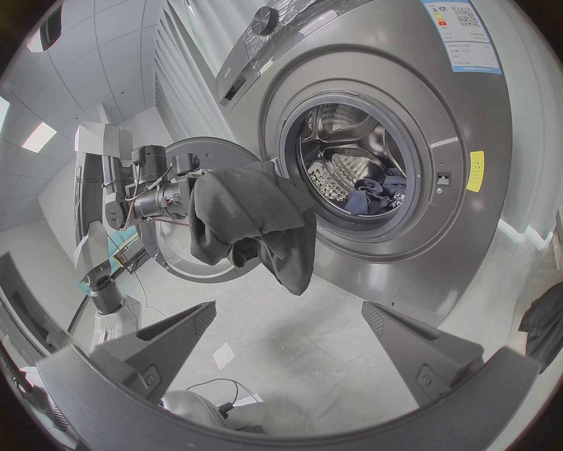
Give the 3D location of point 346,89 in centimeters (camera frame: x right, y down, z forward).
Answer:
(9.7, -20.7, 18.0)

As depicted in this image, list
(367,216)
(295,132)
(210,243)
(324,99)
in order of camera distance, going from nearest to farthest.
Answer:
(210,243) < (324,99) < (295,132) < (367,216)

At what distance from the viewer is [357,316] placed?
1.534ft

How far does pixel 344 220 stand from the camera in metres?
0.42

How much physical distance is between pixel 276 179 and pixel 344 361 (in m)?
0.54

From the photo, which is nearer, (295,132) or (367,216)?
(295,132)

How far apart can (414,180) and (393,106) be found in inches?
4.44

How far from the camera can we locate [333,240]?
17.49 inches

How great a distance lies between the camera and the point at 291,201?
204 mm

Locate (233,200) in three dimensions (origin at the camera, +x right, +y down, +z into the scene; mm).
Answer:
(-49, -26, 157)

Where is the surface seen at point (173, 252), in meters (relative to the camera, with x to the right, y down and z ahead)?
(-0.339, 0.085, 0.435)

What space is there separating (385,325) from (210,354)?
78.3 centimetres

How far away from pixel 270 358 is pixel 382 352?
37.4cm

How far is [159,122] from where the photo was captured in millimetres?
2795

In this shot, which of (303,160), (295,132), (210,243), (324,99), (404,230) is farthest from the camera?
(303,160)

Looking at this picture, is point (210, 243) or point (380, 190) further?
point (380, 190)

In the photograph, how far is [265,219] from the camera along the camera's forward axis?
0.18 metres

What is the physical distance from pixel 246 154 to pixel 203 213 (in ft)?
0.99

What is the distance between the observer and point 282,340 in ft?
1.66

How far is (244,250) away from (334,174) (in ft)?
1.76

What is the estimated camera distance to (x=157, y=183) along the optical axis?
0.21 meters

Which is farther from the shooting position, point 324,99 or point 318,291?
point 318,291

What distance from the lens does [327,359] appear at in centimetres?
39.5
